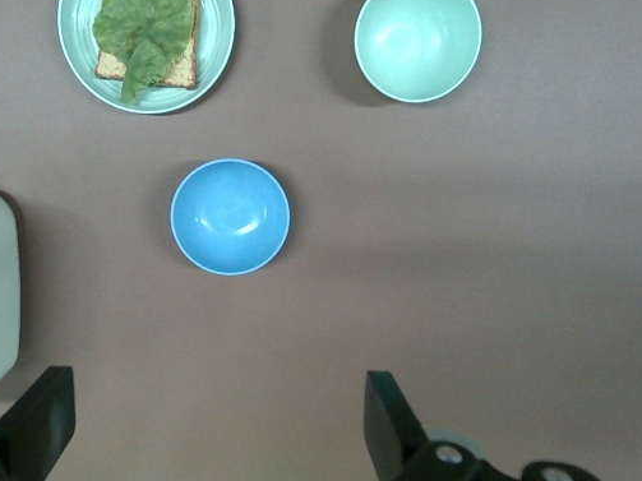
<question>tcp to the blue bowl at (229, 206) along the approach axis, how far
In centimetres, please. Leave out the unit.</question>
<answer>44.2</answer>
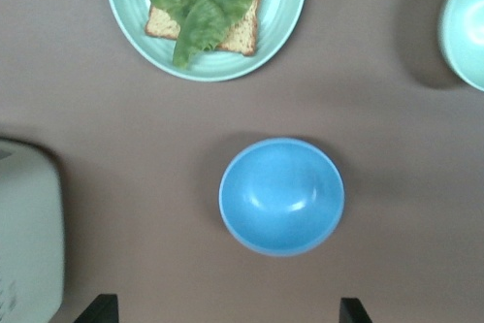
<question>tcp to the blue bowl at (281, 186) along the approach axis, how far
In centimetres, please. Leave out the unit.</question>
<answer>28.8</answer>
